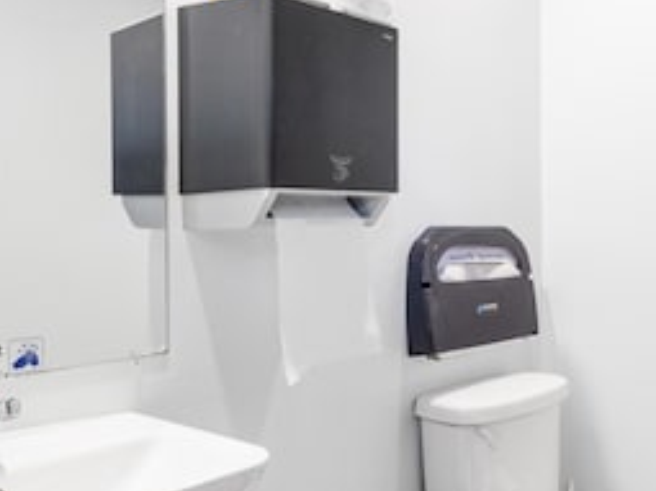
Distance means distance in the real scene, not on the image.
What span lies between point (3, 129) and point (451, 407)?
1025mm

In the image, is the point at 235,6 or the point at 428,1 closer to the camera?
the point at 235,6

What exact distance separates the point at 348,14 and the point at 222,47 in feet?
0.77

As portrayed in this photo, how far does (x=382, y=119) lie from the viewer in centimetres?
155

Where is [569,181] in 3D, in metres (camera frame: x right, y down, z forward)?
(0.69, -0.19, 2.18)

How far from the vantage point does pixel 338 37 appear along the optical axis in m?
1.46

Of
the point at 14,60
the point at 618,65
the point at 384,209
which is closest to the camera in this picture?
the point at 14,60

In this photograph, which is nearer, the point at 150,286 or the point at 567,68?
the point at 150,286

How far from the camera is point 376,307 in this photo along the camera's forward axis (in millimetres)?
1794

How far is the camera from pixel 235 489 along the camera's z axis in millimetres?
1153

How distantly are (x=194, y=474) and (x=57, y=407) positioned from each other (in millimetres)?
286

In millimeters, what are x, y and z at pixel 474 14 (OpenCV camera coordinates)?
(385, -600, 2054)

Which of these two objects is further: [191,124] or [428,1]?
[428,1]

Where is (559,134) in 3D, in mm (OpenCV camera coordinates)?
(663, -319, 2208)

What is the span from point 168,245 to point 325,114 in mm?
349

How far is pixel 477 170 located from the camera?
2052 mm

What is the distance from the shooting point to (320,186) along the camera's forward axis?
1438 millimetres

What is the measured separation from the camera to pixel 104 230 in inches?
55.5

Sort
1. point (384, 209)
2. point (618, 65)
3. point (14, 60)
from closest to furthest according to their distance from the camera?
1. point (14, 60)
2. point (384, 209)
3. point (618, 65)

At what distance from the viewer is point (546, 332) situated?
2.22m

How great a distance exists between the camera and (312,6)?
4.66 feet

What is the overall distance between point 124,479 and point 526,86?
1.50m

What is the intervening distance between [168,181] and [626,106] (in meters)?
1.24
